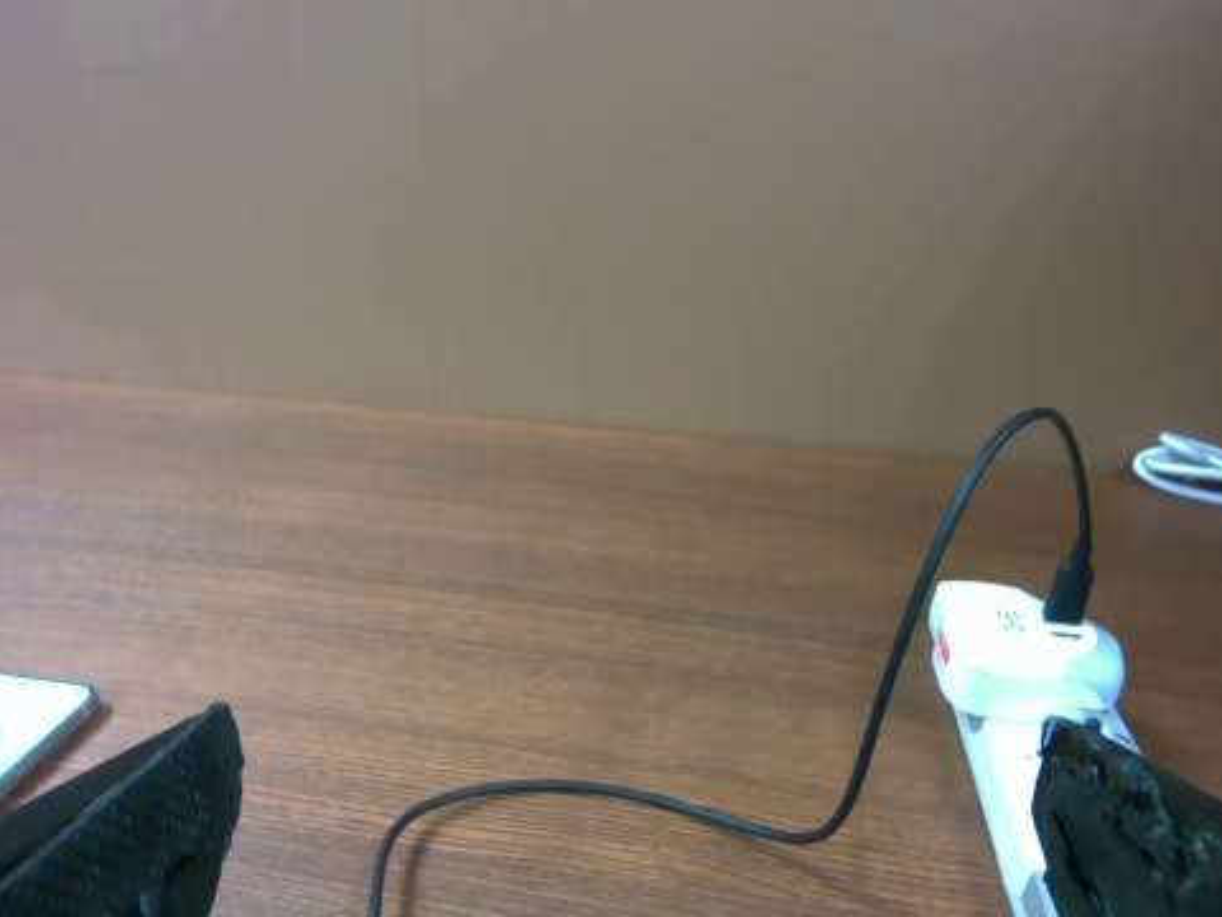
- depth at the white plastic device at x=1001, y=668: 328 millimetres.
